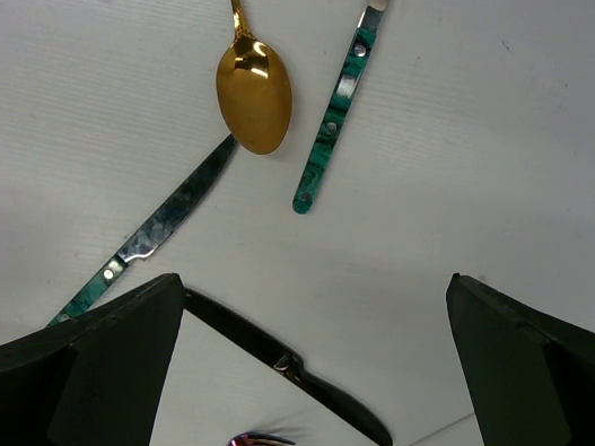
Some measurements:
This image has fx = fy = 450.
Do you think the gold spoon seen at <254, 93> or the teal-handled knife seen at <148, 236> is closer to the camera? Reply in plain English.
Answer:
In the comparison between the gold spoon seen at <254, 93> and the teal-handled knife seen at <148, 236>, the closer to the camera is the gold spoon.
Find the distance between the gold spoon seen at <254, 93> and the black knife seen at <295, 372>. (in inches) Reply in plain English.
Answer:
The Euclidean distance from the gold spoon seen at <254, 93> to the black knife seen at <295, 372> measures 7.6in.
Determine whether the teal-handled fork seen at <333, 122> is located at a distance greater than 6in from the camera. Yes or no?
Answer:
Yes
